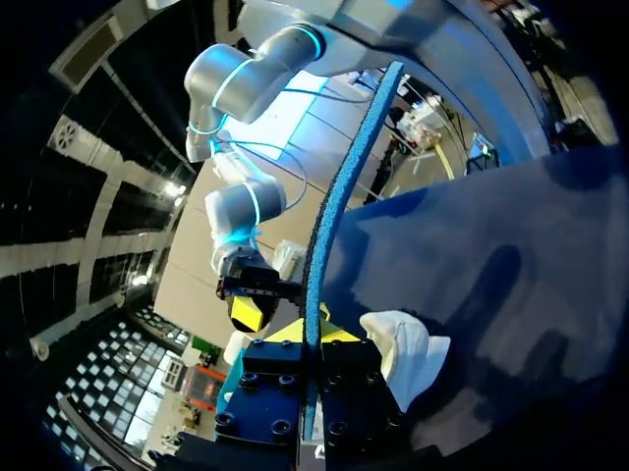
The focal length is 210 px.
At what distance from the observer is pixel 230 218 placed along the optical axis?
38.5 centimetres

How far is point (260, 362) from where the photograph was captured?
7.1cm

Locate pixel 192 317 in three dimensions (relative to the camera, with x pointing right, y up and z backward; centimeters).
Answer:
(-152.7, -98.9, -221.0)

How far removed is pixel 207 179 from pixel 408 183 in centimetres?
210.3

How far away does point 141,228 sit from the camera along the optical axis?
15.275ft

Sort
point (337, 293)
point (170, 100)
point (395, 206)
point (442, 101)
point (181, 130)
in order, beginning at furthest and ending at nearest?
point (181, 130), point (170, 100), point (442, 101), point (337, 293), point (395, 206)

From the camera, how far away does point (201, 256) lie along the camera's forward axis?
7.085 feet

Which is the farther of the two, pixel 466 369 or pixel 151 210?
pixel 151 210

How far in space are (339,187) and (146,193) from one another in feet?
20.993

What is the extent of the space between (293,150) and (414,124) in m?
1.350

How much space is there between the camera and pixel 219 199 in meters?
0.374

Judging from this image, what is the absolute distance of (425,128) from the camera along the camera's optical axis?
1.603 m

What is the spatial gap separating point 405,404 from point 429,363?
6.1cm

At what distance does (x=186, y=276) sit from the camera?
2.154 metres

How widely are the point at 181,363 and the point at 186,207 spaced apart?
9.074 ft

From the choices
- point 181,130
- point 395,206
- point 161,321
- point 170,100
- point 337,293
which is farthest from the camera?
point 161,321

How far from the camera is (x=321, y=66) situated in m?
0.417

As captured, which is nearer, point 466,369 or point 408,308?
point 466,369

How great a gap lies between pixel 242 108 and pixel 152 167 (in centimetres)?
579.8

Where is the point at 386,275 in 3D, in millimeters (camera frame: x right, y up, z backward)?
(157, -73, -410)

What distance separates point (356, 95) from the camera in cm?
222.4

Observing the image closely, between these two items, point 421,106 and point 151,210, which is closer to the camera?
point 421,106

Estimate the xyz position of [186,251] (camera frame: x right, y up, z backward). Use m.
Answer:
(-1.462, -0.134, -2.110)
